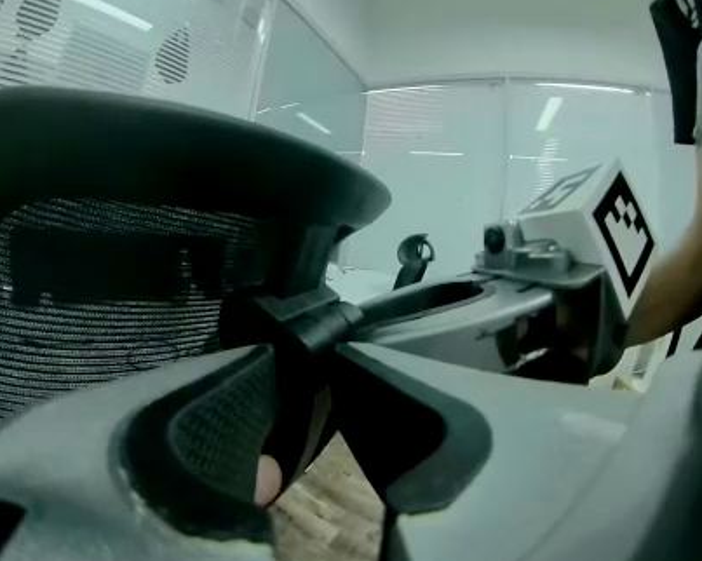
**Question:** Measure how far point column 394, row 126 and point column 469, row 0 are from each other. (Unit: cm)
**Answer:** 133.9 cm

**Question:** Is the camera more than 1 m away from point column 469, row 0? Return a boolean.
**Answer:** True

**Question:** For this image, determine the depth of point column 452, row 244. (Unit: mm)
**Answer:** 1986 mm

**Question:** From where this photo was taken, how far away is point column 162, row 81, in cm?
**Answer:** 64.4 cm

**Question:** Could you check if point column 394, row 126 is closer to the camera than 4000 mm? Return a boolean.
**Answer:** True

